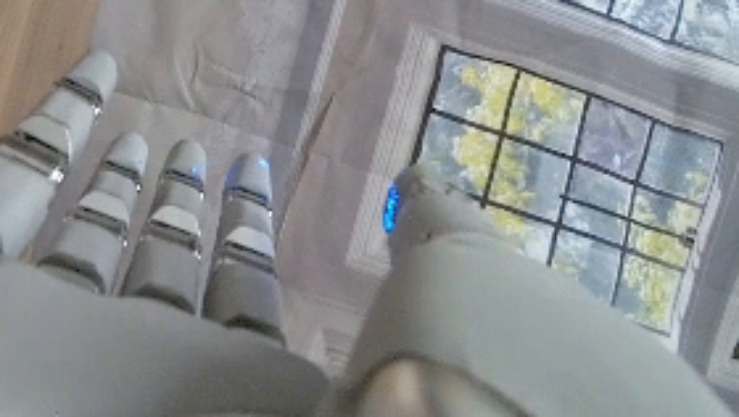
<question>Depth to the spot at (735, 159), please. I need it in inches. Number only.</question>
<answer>25.1</answer>
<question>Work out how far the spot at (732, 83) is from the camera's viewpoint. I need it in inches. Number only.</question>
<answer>24.9</answer>
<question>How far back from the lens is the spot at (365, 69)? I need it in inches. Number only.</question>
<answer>20.9</answer>
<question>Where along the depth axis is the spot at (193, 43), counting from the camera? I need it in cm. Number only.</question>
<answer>48.8</answer>
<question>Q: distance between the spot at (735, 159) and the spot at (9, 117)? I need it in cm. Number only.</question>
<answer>61.8</answer>
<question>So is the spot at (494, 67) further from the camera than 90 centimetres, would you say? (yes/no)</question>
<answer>No.</answer>
